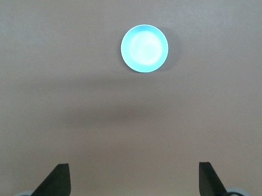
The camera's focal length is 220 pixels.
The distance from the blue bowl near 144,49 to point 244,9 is 10.9 inches.
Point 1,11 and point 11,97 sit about 9.7 inches from each other.
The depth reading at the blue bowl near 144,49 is 22.8 inches.
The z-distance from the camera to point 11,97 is 26.6 inches.
